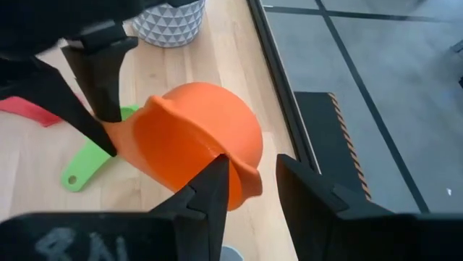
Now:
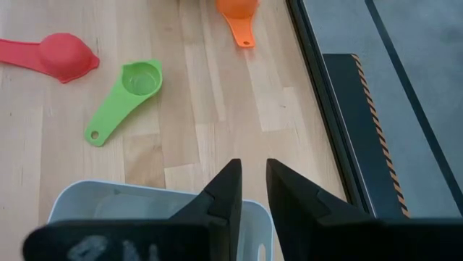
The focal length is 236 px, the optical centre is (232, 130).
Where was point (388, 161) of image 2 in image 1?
[368, 196]
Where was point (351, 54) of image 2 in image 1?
[328, 93]
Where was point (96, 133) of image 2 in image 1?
[74, 178]
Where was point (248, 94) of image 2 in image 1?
hidden
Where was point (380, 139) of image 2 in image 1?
[359, 174]
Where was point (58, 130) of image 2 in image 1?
[34, 175]
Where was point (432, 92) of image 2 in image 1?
[403, 129]
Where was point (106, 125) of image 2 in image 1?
[85, 169]
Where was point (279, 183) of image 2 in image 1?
on the gripper
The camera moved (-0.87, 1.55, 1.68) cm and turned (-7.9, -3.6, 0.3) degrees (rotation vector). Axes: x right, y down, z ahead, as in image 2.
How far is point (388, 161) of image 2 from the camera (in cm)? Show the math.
In image 1: (368, 196)
Lens distortion: small
Corrected for the turn = (368, 196) rotated by (7.9, 3.6, -0.3) degrees = (384, 163)
Parallax in x = 384 − 388 = -4 px, too small to triangulate
Depth by eye ≈ 132.5 cm
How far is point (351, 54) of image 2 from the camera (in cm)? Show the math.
In image 1: (328, 93)
Lens distortion: small
Corrected for the turn = (328, 93) rotated by (7.9, 3.6, -0.3) degrees = (349, 57)
Parallax in y = 57 − 54 = 3 px, too small to triangulate
Depth by eye ≈ 152.9 cm
